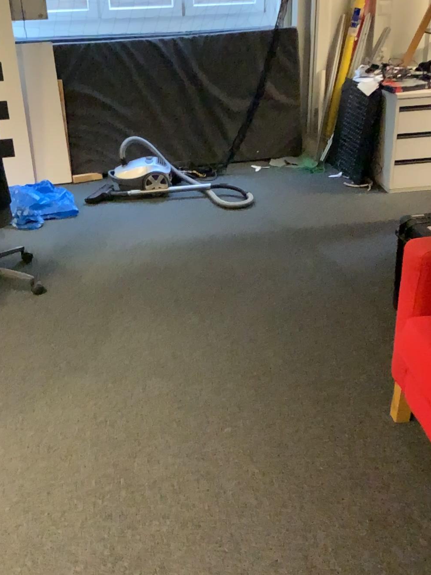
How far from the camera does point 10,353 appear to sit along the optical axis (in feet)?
8.93

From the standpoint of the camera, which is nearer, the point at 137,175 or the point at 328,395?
the point at 328,395

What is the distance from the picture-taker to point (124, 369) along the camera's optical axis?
2.62 metres

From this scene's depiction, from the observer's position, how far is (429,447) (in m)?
2.16

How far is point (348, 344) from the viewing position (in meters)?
2.74

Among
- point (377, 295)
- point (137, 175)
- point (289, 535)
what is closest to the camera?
point (289, 535)

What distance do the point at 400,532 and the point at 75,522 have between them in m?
0.88

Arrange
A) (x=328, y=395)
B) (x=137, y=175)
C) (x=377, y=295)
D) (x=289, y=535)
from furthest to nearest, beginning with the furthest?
1. (x=137, y=175)
2. (x=377, y=295)
3. (x=328, y=395)
4. (x=289, y=535)

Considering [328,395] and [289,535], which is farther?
[328,395]

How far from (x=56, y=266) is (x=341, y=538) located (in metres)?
2.09

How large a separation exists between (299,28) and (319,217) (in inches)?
60.9

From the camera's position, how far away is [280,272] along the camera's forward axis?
3.33m

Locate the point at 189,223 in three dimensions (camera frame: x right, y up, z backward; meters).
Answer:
(-0.15, 0.36, -3.91)

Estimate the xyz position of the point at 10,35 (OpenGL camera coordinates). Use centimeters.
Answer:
(-131, 161, -433)

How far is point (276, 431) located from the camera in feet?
7.47

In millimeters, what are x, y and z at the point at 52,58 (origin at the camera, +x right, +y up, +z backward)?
(-1085, 1527, -4519)

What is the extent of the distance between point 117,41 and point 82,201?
4.08ft

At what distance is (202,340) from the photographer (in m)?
2.79

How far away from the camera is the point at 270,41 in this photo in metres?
4.80

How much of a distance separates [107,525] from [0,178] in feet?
5.50

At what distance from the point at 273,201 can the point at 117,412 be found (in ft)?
7.16

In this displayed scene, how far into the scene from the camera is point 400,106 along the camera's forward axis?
4.12m
